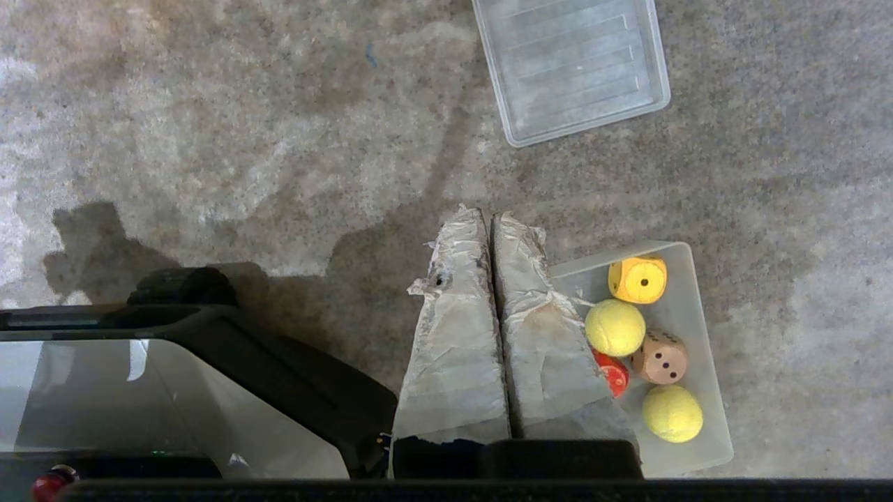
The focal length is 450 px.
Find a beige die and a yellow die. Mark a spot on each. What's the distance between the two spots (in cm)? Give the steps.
Beige die: at (661, 357), depth: about 51.0 cm
Yellow die: at (638, 279), depth: about 48.6 cm
Difference across the image: about 9.7 cm
Depth difference = 51.0 - 48.6 = 2.4 cm
Straight-line distance = sqrt(difference across the image^2 + depth difference^2) = sqrt(9.7^2 + 2.4^2) = 10.0 cm
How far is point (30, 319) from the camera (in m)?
0.344
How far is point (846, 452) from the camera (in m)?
0.579
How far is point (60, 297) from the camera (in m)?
0.591
